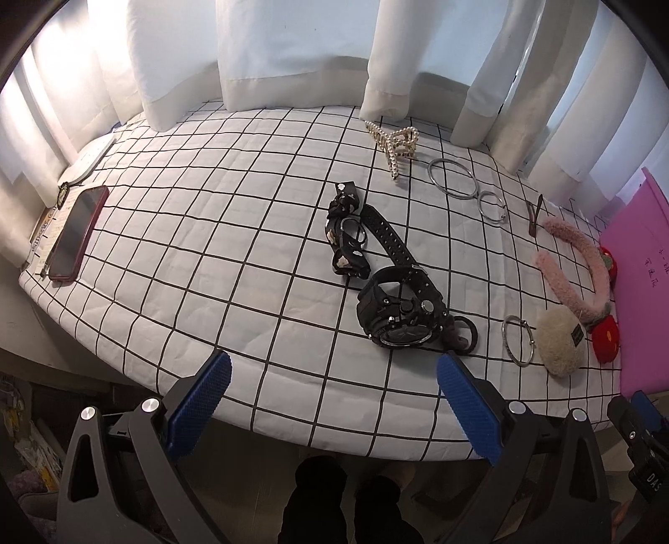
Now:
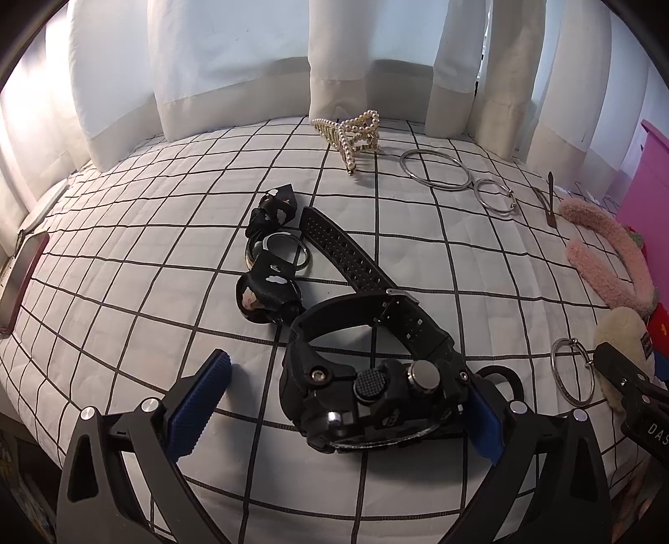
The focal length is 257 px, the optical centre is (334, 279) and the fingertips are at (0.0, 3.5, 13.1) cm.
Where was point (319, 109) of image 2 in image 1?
[371, 111]
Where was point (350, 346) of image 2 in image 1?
[388, 292]
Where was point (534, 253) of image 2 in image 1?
[508, 254]
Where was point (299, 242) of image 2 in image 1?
[359, 225]
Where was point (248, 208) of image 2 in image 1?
[321, 194]
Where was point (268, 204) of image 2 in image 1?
[344, 200]
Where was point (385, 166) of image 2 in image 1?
[416, 172]
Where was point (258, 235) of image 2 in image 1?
[338, 220]
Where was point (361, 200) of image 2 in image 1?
[399, 199]
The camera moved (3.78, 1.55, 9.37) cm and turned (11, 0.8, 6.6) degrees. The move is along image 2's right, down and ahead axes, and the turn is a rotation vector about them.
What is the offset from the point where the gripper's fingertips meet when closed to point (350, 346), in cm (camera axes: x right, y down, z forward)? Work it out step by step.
Match in image 1: (388, 292)
Lens distortion: small
With the camera's turn undone = (388, 292) rotated by (-11, -0.8, -6.6) degrees = (390, 336)
Disparity in x = 390 - 350 = 40 px
Pixels from centre = 390 - 334 = 56 px
Depth = (focal length * move right - pixels from centre * move ahead) / disparity = (257 * 3.78 - 56 * 9.37) / 40 = (971.46 - 524.72) / 40 = 446.74 / 40 = 11.2 cm
Right of the camera = (x - centre x) * depth / focal length = (350 - 334) * 11.2 / 257 = 0.7 cm
Down from the camera = (y - centre y) * depth / focal length = (346 - 279) * 11.2 / 257 = 2.9 cm
Offset = (right, down, depth) - fingertips = (0.7, 2.9, 11.2) - (0.0, 3.5, 13.1) = (0.7, -0.6, -1.9) cm
Between the fingers? yes
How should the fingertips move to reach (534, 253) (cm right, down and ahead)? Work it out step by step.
Match in image 1: (508, 254)
Lens distortion: too large to triangulate
Depth: about 15.3 cm
Right of the camera: about 15.4 cm
Down from the camera: about -2.0 cm
Offset = (right, down, depth) - fingertips = (15.4, -2.0, 15.3) - (0.0, 3.5, 13.1) = (15.4, -5.5, 2.2) cm
Between the fingers? no
